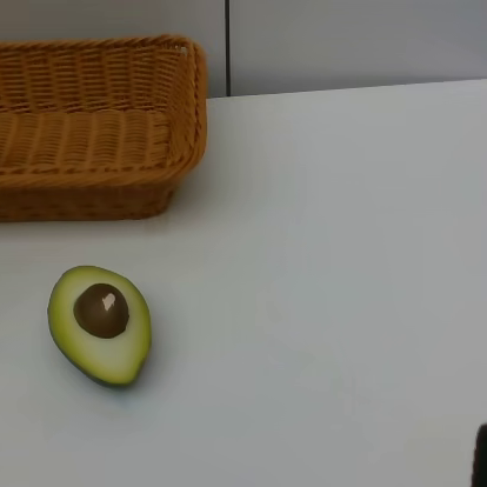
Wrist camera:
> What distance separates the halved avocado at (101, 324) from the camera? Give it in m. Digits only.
0.440
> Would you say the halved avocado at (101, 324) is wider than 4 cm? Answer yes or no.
yes
